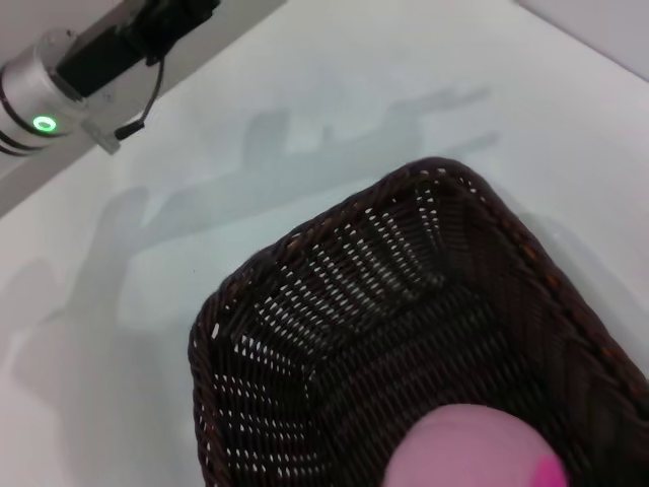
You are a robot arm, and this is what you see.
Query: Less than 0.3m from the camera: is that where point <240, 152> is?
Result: No.
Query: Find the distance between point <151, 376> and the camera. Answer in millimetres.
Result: 500mm.
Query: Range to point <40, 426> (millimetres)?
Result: 521mm.
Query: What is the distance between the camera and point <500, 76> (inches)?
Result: 20.2in.
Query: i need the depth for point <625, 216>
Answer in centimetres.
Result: 40.5cm.
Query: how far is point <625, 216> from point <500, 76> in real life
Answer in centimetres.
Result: 17.0cm.
